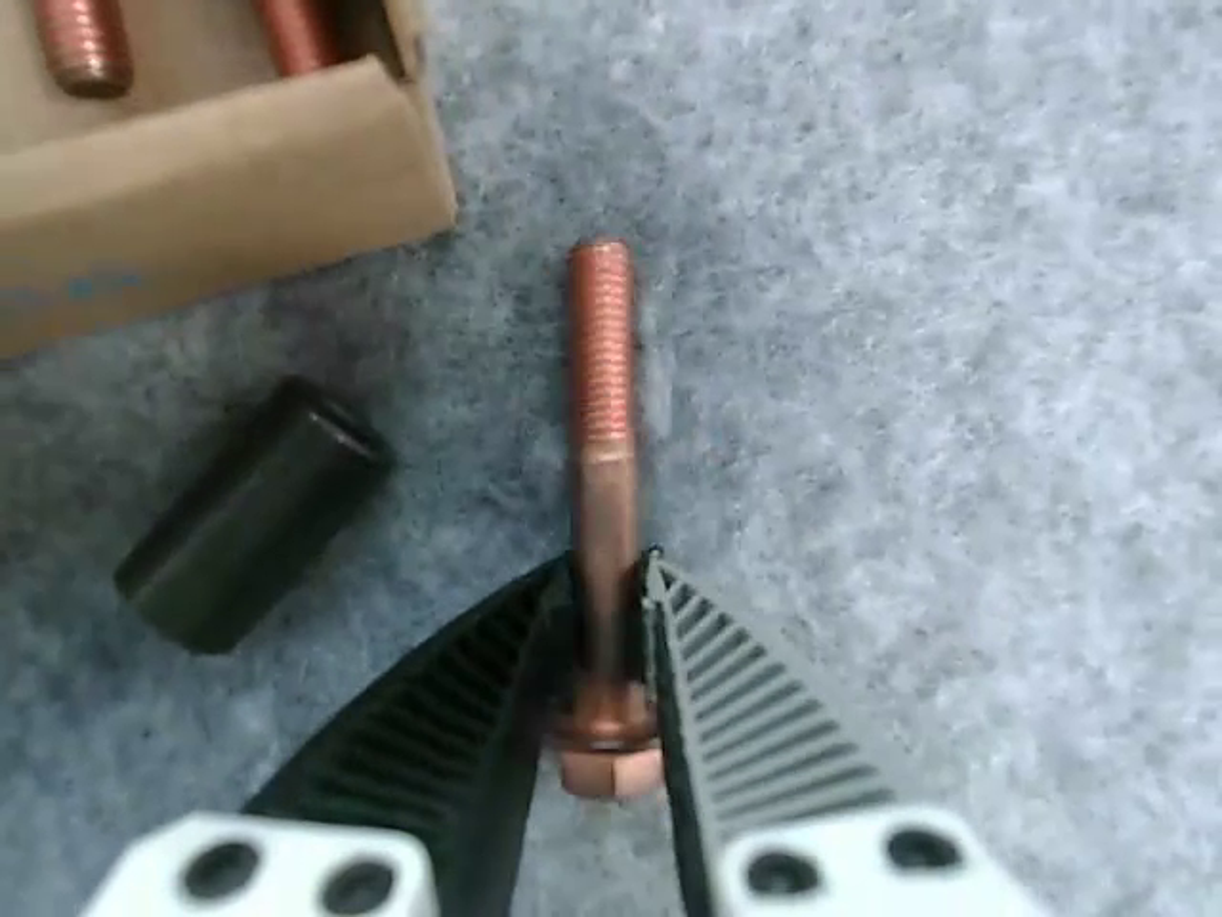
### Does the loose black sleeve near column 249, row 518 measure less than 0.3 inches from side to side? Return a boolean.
False

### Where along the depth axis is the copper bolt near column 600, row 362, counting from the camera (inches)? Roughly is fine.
Close to 5 inches.

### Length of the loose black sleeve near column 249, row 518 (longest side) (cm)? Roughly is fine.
Best guess, 4 centimeters.

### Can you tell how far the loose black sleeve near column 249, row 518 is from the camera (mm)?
Maybe 107 millimeters.

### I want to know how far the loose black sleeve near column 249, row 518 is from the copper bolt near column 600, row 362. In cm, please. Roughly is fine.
That's roughly 5 centimeters.

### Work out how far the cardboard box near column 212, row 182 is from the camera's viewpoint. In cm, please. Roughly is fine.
Approximately 7 centimeters.

